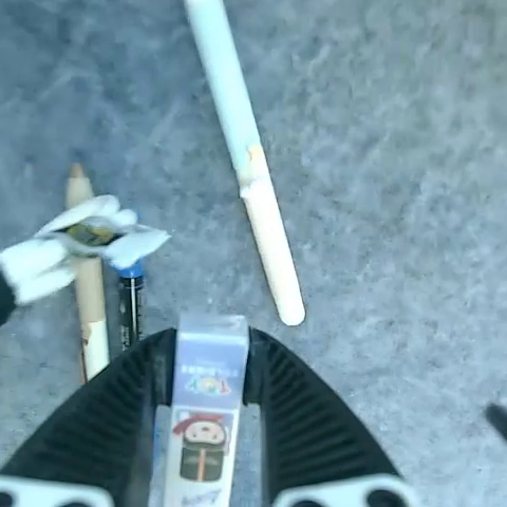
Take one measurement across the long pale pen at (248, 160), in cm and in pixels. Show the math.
Actual size ≈ 1.2 cm
Edge pixels: (232, 165), (264, 156)
Apparent size = √((264 - 232)² + (165 - 156)²) = 33 px
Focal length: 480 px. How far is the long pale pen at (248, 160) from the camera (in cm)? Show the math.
Depth = focal length × actual size / apparent size = 480 × 1.2 / 33 = 17.5 cm
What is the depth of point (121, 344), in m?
0.216
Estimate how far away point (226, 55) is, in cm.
16.2
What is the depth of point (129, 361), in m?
0.112
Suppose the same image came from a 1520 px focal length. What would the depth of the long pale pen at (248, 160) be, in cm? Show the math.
Depth = focal length × actual size / apparent size = 1520 × 1.2 / 33 = 55.3 cm
